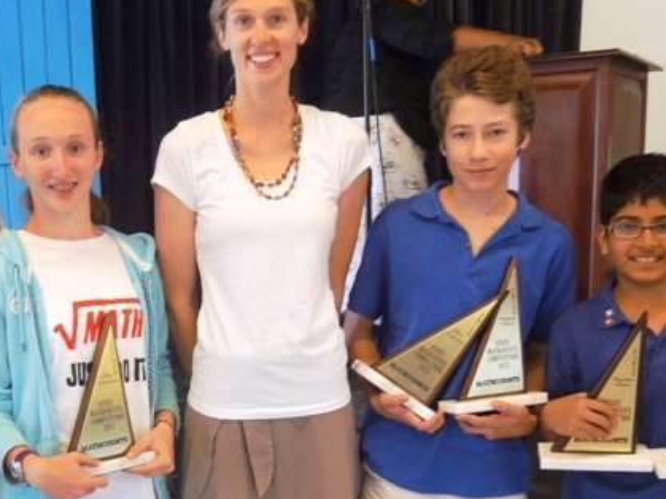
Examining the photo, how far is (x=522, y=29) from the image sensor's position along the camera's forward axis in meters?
3.64

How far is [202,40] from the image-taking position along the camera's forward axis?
3228 millimetres

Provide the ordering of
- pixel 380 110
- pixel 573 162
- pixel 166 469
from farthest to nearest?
pixel 380 110
pixel 573 162
pixel 166 469

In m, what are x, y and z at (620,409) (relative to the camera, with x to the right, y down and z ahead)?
(0.48, 0.27, 1.26)

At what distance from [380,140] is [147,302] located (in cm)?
163

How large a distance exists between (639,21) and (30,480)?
13.1ft

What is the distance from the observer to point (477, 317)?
1.26 m

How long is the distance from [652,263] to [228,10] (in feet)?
2.96

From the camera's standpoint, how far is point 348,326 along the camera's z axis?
147cm

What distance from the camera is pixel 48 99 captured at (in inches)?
49.4

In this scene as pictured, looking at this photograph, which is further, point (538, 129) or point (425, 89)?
point (425, 89)

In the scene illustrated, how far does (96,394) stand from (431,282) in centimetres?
62

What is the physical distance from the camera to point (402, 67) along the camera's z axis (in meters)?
2.82

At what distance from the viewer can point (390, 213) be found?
1428 millimetres

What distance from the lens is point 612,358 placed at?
4.27 feet

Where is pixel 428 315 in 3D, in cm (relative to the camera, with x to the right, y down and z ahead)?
(17, 12, 135)

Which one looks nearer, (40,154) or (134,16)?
(40,154)

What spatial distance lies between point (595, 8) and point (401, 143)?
74.8 inches

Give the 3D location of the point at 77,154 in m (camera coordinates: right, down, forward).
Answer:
(-0.45, -0.17, 1.25)

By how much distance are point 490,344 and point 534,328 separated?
0.68 ft

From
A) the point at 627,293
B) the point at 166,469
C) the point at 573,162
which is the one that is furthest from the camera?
the point at 573,162

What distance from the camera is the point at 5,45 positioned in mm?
2603

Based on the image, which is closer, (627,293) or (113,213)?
(627,293)
